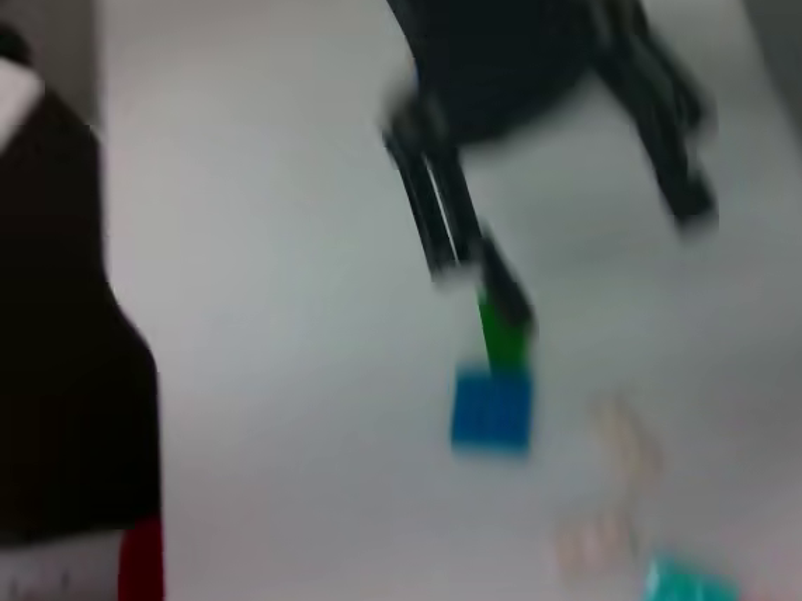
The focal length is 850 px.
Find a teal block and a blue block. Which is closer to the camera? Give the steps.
Teal block: at (681, 591), depth ≈ 30.5 cm
Blue block: at (492, 414), depth ≈ 33.9 cm
Depths: 30.5 < 33.9
Closer: teal block
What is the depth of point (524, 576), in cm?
32.4
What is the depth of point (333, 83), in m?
0.422
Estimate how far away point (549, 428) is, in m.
0.342
